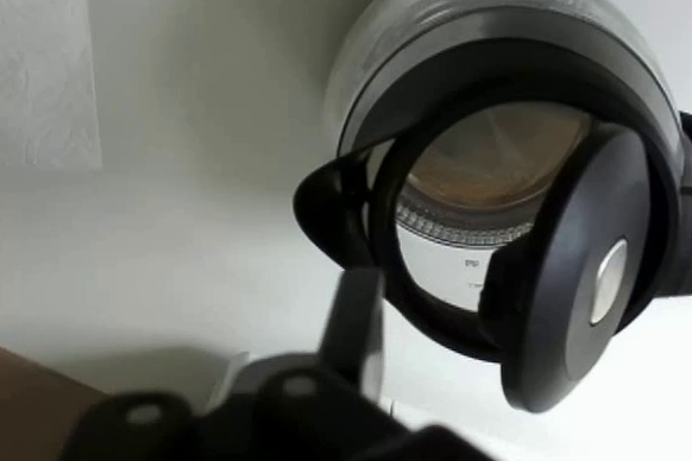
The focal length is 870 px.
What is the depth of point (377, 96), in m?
0.307
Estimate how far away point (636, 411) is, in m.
0.572
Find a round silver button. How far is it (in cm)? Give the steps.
Pixel: (611, 267)
Edges: (598, 323), (619, 240)
Apparent size = sqrt((619 - 598)^2 + (323 - 240)^2) = 86 px
Physical size ≈ 2.8 cm
Distance from the camera = focal length * physical size / apparent size = 870 * 2.8 / 86 = 28.3 cm
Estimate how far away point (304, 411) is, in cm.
11.0
